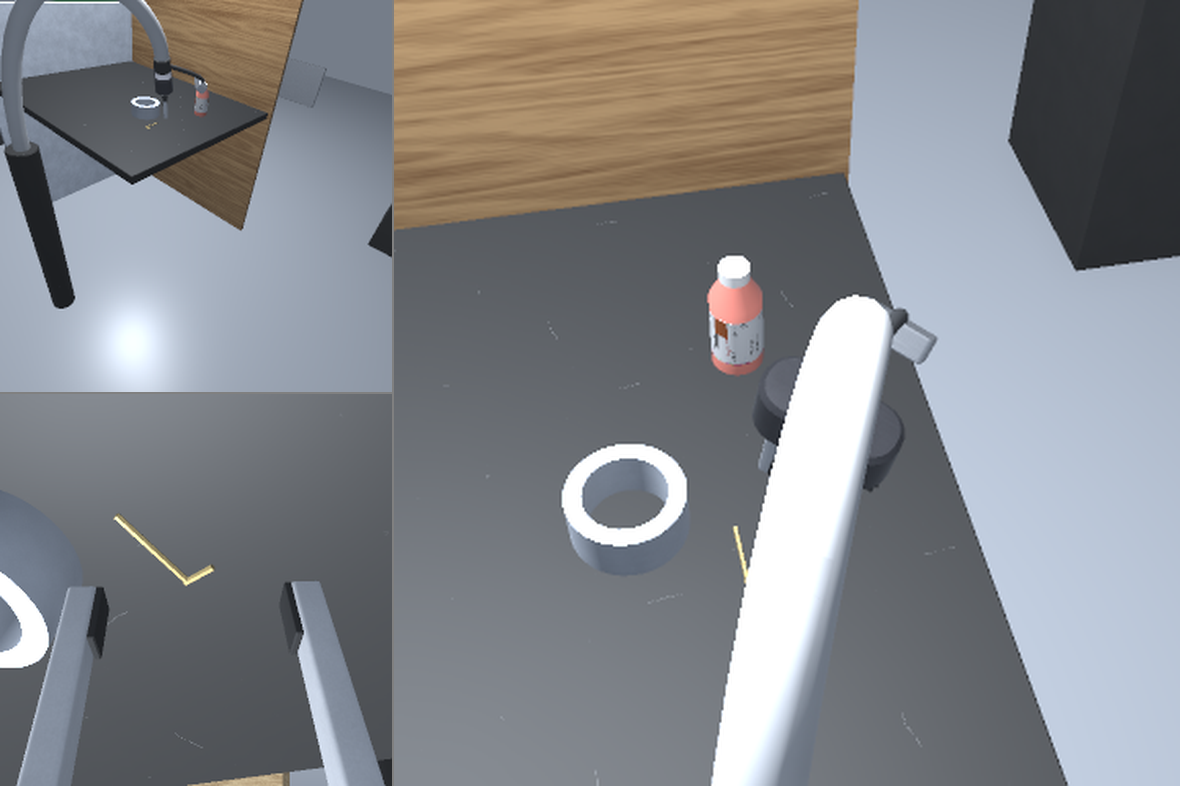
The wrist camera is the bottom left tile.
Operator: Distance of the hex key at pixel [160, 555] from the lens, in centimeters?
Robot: 22.4cm or so.
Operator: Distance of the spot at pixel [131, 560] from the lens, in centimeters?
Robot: 23.5cm or so.
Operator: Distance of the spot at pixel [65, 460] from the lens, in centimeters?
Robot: 19.4cm or so.
